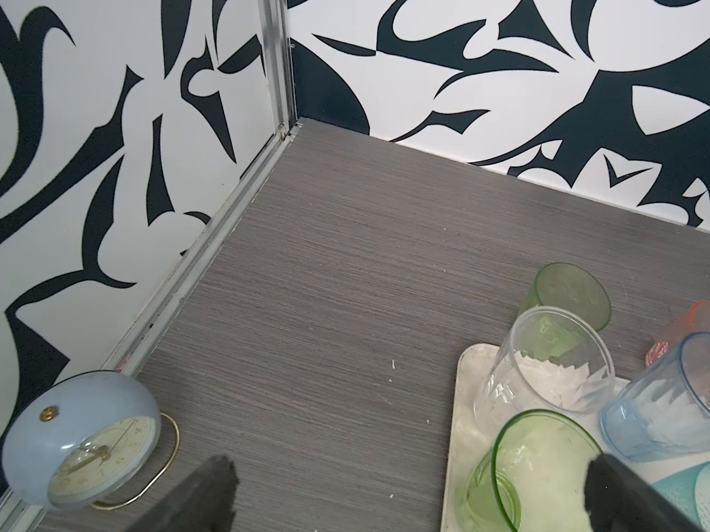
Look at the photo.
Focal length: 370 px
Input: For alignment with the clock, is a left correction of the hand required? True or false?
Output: true
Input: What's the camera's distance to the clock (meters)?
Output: approx. 0.246 metres
